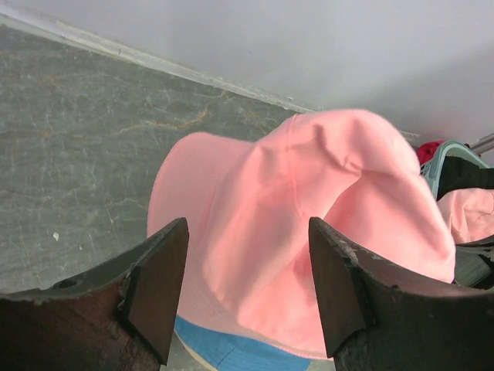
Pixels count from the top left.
Straight-line range from the fingertips to the pink hat @ (342, 168): 66mm.
To line up with the blue hat @ (227, 352), the gripper must shift left.
